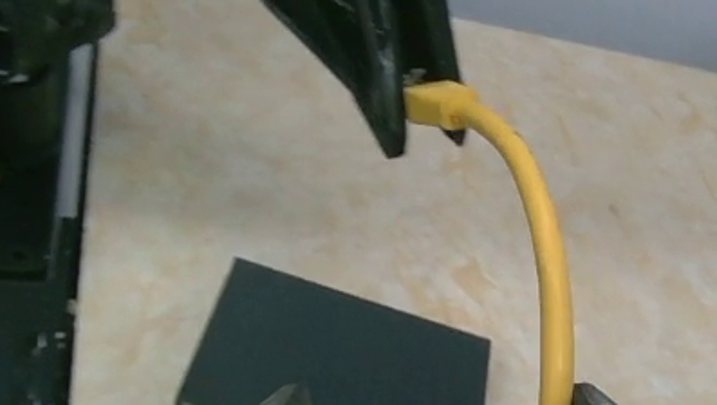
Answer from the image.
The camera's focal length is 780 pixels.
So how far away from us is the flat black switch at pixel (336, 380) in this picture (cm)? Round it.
About 41cm
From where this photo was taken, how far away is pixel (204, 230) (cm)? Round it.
About 50cm
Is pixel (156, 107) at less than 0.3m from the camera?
No
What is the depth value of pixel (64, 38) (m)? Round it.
About 0.42m
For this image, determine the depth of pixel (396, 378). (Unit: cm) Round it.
About 42cm
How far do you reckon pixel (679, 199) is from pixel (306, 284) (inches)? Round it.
About 15in
